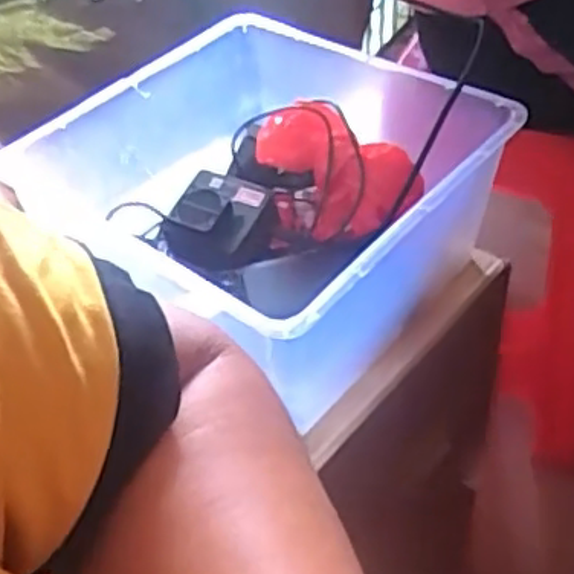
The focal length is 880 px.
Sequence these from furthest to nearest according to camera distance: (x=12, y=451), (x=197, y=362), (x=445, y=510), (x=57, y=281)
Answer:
(x=445, y=510) > (x=197, y=362) > (x=57, y=281) > (x=12, y=451)

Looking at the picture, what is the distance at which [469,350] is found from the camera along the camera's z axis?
0.789 m

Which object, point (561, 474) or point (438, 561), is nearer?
point (438, 561)

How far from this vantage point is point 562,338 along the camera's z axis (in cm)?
106.2

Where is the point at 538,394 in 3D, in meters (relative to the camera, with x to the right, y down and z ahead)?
(0.307, 0.129, 1.108)

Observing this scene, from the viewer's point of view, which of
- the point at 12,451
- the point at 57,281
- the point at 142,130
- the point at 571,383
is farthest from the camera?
the point at 571,383

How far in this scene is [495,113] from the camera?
67.7cm

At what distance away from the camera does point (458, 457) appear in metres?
0.851

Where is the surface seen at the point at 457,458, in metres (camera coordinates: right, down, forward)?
(0.158, 0.157, 0.848)

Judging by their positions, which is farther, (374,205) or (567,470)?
(567,470)

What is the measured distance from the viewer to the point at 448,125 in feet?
2.319

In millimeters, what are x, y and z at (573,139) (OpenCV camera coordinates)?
(287, -149, 883)

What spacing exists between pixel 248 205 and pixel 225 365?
1.458 feet

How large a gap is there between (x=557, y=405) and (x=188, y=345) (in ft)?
2.928

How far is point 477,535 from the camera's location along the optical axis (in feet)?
3.881

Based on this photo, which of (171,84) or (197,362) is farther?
(171,84)

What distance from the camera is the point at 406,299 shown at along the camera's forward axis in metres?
0.651

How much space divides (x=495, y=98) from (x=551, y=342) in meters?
0.471

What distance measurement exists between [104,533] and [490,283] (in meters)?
0.530

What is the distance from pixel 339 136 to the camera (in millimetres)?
741

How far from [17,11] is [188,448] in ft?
2.929

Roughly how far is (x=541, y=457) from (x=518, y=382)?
115 mm

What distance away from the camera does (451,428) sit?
0.806 metres
